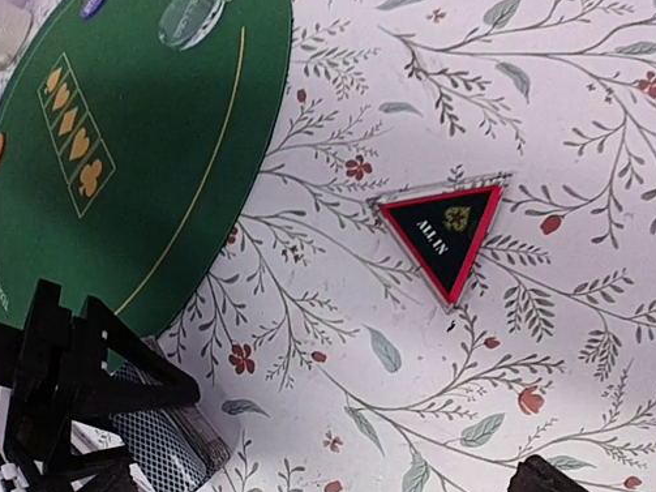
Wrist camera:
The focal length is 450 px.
> Distance from camera: which is greater, the point at (x=631, y=63) or the point at (x=395, y=41)?
point at (x=395, y=41)
> Distance from camera: which is greater, the point at (x=188, y=243) or the point at (x=644, y=157)?
point at (x=188, y=243)
